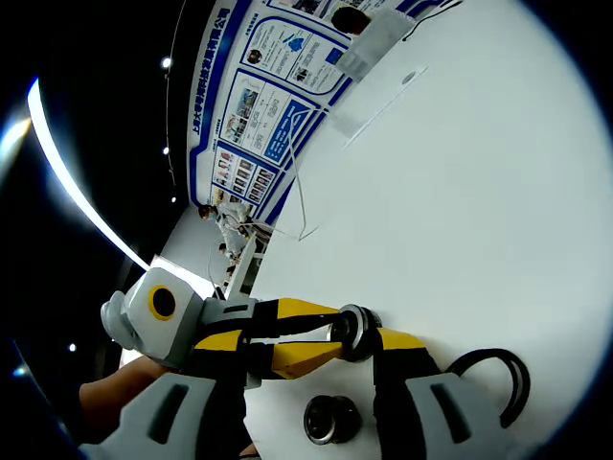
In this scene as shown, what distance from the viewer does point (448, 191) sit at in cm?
11.9

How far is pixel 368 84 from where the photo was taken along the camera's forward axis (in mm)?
533

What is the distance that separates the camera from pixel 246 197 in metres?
3.56

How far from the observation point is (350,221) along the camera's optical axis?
0.813 ft

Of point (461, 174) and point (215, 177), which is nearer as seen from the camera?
point (461, 174)

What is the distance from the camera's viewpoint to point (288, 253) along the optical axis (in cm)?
44.9

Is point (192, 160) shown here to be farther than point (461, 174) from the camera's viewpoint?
Yes

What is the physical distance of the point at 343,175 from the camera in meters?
0.35

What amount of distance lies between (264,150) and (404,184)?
274.4cm

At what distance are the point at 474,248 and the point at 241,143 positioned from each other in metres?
2.95

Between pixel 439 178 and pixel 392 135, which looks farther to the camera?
pixel 392 135

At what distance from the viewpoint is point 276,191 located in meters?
3.25

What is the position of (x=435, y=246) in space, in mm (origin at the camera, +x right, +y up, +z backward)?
(82, -6, -115)

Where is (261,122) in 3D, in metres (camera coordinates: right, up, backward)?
(-0.597, 1.425, -2.164)

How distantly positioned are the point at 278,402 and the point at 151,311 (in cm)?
18.3

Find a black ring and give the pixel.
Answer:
[490,384]

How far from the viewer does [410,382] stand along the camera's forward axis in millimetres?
53

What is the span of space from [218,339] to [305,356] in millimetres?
54
